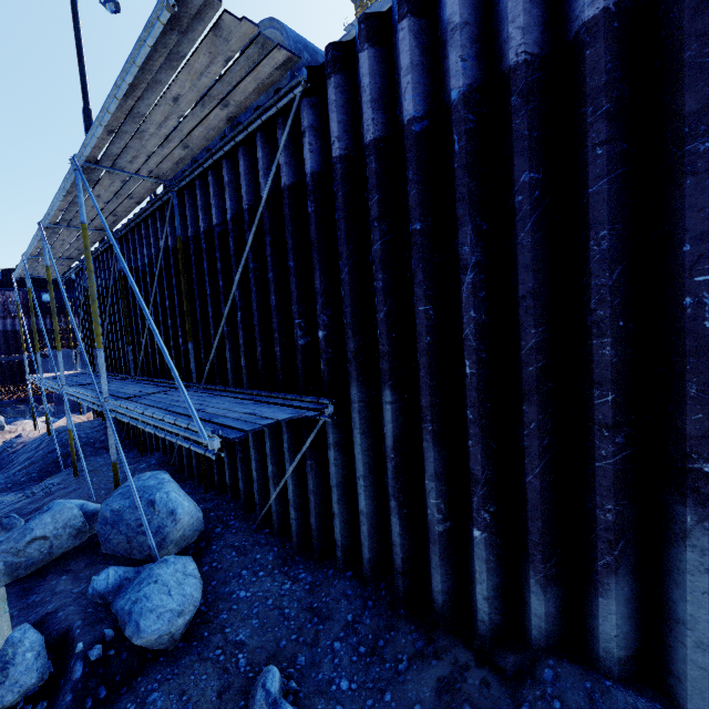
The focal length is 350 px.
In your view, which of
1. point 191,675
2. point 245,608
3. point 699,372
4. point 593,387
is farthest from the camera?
point 245,608

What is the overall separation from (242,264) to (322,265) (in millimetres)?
1750

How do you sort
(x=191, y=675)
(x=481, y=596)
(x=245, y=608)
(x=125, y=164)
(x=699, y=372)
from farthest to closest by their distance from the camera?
(x=125, y=164) > (x=245, y=608) > (x=191, y=675) > (x=481, y=596) > (x=699, y=372)

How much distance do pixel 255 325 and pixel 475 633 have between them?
4.76 metres

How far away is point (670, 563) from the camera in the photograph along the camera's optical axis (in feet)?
8.18

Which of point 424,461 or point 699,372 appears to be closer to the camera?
point 699,372

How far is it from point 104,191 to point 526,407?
8.41 m

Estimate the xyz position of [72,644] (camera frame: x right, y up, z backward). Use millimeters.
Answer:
(-3142, -3229, -3951)

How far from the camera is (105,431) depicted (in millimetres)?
11594

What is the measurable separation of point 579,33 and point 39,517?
8.30 m

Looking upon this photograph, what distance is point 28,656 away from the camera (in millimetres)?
3783

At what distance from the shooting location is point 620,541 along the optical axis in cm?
264

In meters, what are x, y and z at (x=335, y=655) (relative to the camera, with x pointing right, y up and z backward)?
(-0.21, -3.19, -3.76)

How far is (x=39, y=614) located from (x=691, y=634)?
665 cm

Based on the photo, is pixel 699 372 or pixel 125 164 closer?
pixel 699 372

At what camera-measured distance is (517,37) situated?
2.72 metres

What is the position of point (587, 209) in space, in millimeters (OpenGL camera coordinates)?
(1678, 1040, -2551)

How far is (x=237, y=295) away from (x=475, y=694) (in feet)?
18.5

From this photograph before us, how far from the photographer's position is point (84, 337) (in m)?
14.0

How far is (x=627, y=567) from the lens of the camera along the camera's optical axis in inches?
105

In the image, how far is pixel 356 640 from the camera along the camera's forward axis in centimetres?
387

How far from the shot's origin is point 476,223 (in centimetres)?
313
